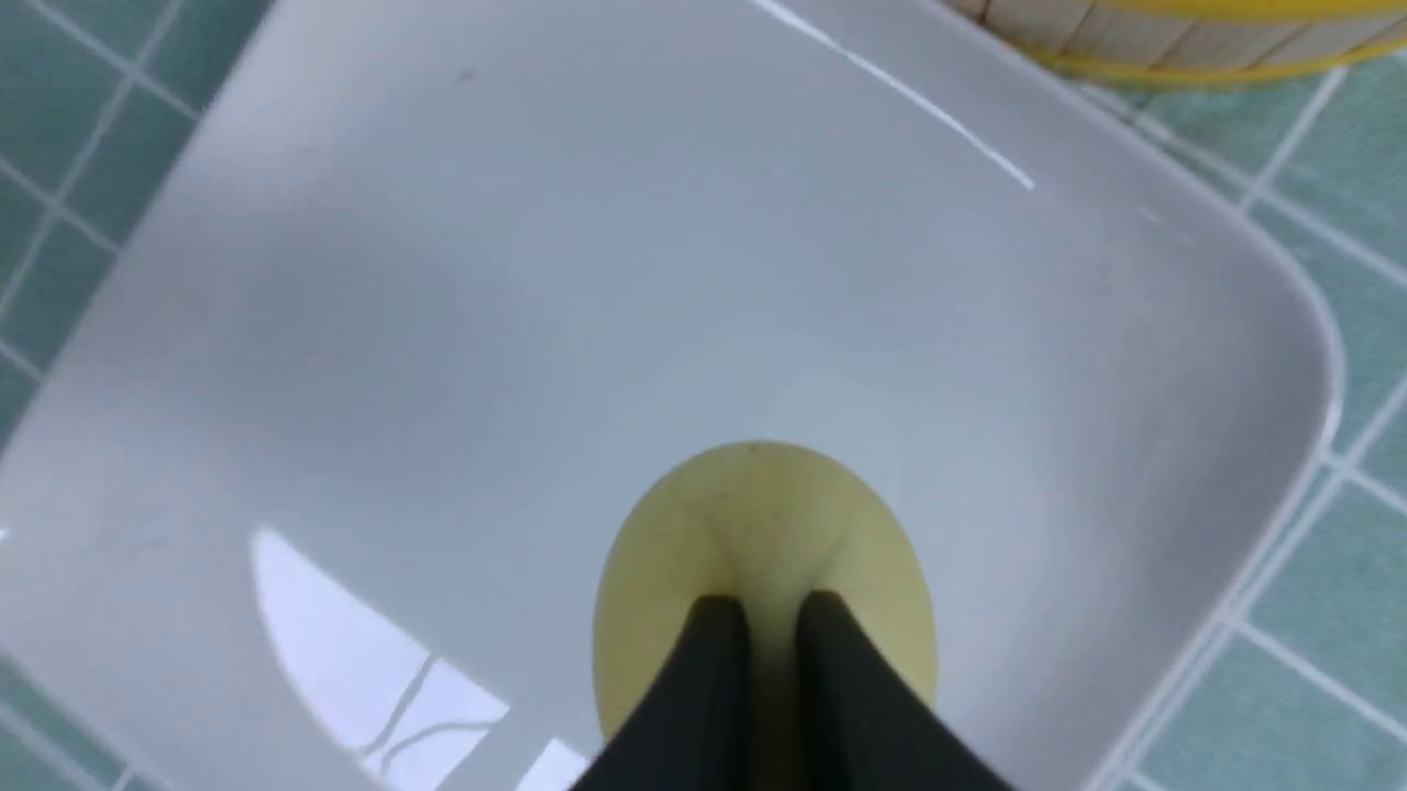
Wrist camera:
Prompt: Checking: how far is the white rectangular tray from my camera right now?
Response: roughly 9.8 in

